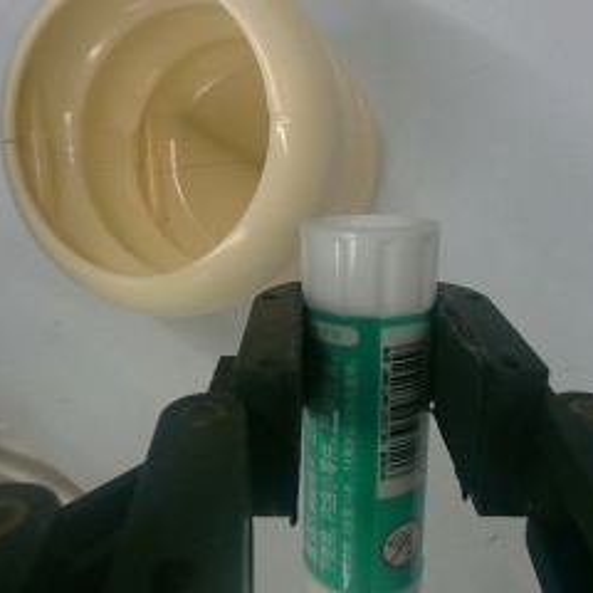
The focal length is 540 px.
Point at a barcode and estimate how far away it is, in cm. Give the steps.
Position in the image: (403, 357)
Edge pixels: (402, 347), (402, 478)
Size in pixels = 478 - 347 = 131 px
True size ≈ 2.0 cm
Distance from the camera = focal length × true size / size in pixels = 540 × 2.0 / 131 = 8.2 cm
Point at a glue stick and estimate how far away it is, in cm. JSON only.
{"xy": [369, 253], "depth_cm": 8.2}
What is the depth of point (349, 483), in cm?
8.1
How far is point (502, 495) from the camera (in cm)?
7.8
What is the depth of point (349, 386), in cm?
8.3
